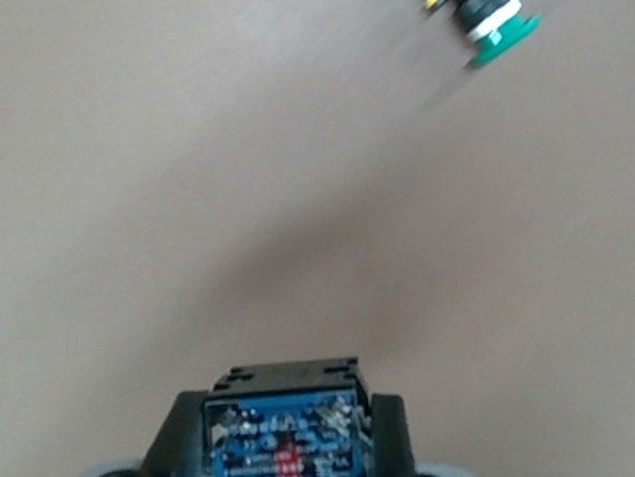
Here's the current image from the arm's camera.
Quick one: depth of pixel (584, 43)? 35.3 cm
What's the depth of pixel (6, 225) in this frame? 37.1 cm
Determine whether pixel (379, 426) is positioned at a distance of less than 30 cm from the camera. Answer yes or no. Yes
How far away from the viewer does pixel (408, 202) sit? 37.2 cm
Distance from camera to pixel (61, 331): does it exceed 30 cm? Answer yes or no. Yes
